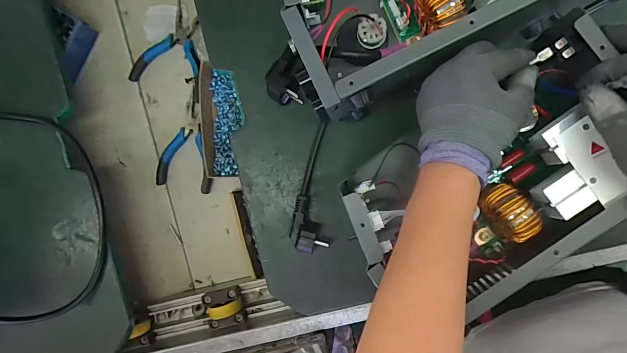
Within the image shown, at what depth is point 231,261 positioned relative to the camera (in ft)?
1.96

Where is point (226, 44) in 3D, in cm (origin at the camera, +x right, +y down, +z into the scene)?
(-11.1, -16.9, 50.0)

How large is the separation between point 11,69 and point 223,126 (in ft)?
0.95

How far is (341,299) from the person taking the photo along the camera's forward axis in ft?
1.63

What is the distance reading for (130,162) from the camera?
61.5cm

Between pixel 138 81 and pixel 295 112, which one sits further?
pixel 138 81

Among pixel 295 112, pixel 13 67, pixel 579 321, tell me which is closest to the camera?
pixel 579 321

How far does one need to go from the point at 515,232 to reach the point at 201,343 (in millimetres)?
418

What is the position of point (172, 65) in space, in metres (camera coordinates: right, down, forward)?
(-0.214, -0.170, 0.596)

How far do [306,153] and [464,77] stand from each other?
23.5cm

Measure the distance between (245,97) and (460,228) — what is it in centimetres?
32.3

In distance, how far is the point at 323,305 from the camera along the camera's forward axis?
0.50 m

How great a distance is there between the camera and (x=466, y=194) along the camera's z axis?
30.6 centimetres

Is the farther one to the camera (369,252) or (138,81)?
(138,81)

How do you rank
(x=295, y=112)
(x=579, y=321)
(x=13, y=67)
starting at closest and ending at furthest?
1. (x=579, y=321)
2. (x=295, y=112)
3. (x=13, y=67)

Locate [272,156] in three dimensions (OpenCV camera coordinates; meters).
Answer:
(-0.053, -0.026, 0.502)

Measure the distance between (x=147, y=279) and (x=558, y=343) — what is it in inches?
21.43

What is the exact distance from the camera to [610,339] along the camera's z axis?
272mm

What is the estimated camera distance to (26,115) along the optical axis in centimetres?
53.7

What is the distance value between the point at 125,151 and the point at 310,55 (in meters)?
0.41

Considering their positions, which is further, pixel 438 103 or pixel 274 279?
pixel 274 279

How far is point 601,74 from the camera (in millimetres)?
299

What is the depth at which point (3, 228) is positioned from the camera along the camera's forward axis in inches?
21.88
